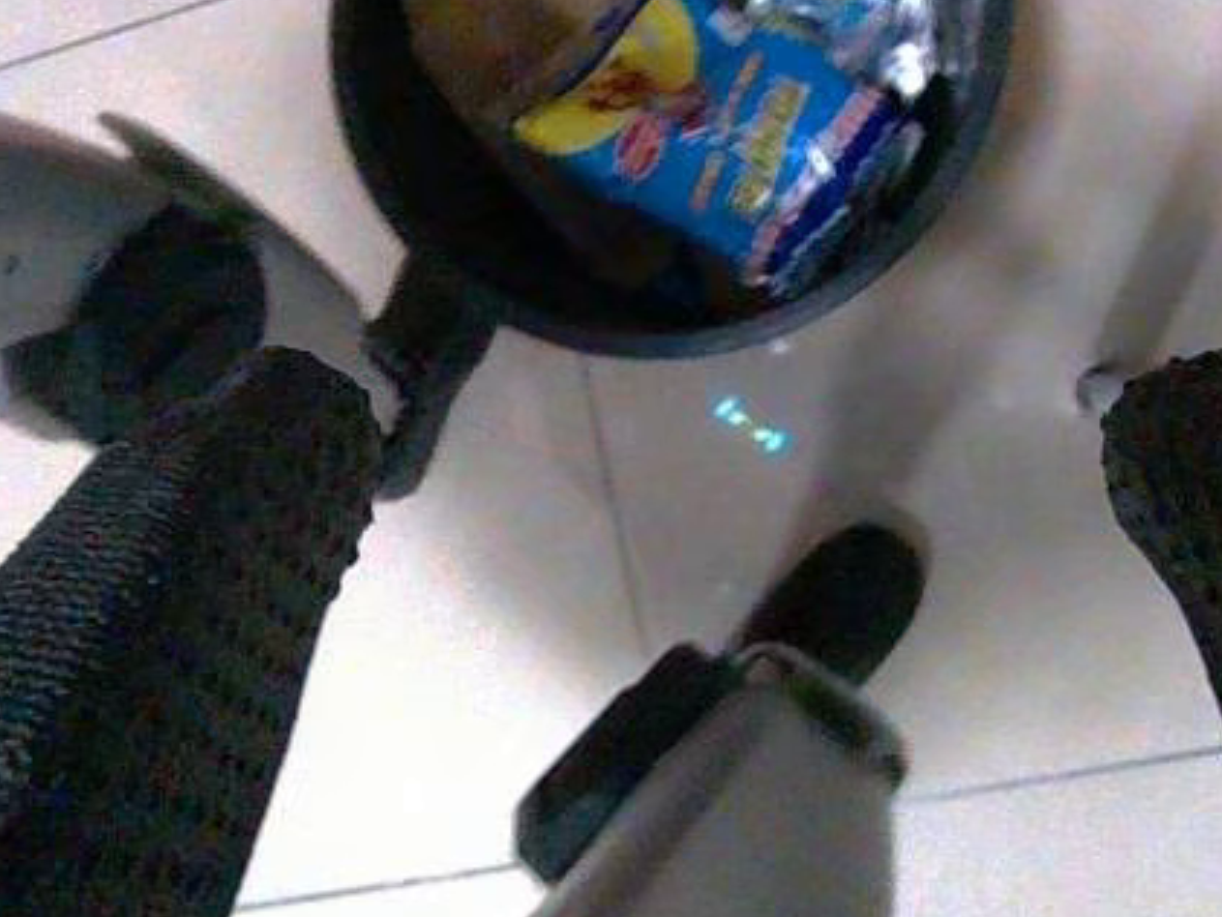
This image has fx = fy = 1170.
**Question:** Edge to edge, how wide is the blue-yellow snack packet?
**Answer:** 5.4 inches.

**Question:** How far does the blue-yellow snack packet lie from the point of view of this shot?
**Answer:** 20.2 inches.

